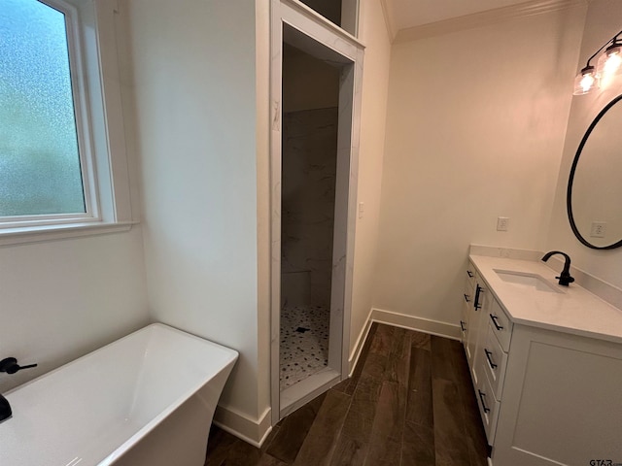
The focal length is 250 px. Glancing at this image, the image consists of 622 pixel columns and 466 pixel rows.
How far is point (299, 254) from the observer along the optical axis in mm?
3023

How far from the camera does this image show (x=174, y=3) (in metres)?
1.21

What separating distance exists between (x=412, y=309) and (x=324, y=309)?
101cm

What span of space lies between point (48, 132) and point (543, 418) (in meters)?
2.78

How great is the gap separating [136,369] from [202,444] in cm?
53

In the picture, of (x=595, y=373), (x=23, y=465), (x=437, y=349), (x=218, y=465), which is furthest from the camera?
(x=437, y=349)

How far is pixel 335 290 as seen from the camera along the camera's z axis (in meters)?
1.79

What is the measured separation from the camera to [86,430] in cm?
110

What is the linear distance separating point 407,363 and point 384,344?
0.30 m

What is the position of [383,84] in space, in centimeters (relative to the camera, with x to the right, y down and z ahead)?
(64, -130, 216)

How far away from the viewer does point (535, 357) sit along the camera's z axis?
1.14 m

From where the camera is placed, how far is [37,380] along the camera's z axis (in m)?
1.09

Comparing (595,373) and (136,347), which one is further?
(136,347)

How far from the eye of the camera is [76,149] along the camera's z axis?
134 centimetres

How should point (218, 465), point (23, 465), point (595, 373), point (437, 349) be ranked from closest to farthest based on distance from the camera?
point (23, 465) < point (595, 373) < point (218, 465) < point (437, 349)

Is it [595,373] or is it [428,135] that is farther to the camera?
[428,135]

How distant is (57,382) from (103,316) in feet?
1.14

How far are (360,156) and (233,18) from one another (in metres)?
1.01

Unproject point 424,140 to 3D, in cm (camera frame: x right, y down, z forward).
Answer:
(105, -86, 229)

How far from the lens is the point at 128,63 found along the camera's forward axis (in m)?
1.39

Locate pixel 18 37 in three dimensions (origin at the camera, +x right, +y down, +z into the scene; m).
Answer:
(-1.33, -0.89, 1.12)

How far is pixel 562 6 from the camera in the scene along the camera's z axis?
5.93ft

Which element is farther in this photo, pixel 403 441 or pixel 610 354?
pixel 403 441
